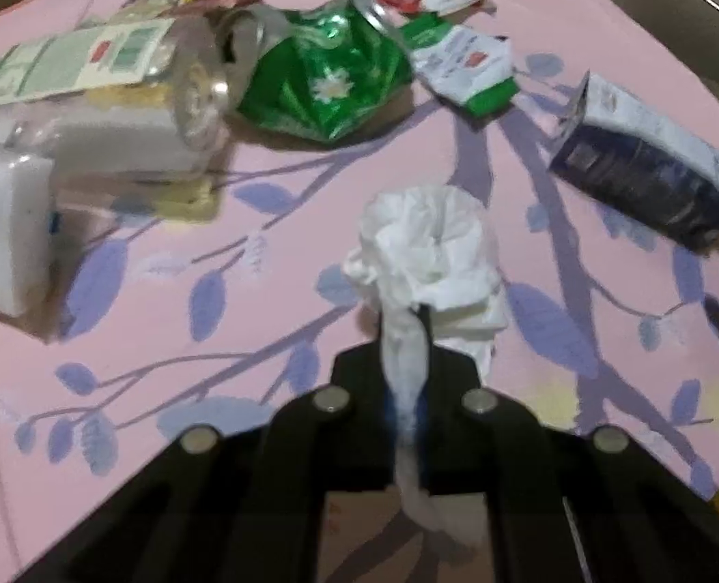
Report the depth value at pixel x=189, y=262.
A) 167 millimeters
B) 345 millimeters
A) 167 millimeters
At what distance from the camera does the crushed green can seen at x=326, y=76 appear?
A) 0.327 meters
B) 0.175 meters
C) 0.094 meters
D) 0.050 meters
B) 0.175 meters
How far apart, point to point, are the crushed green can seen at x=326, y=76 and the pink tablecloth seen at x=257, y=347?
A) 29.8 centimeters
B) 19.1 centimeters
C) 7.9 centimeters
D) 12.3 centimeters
D) 12.3 centimeters
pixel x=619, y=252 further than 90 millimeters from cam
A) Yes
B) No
A) Yes
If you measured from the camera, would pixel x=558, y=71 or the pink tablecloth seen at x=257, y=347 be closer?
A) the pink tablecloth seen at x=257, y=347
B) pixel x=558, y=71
A) the pink tablecloth seen at x=257, y=347
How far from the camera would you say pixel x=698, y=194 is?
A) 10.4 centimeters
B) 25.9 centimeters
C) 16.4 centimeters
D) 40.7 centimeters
C) 16.4 centimeters
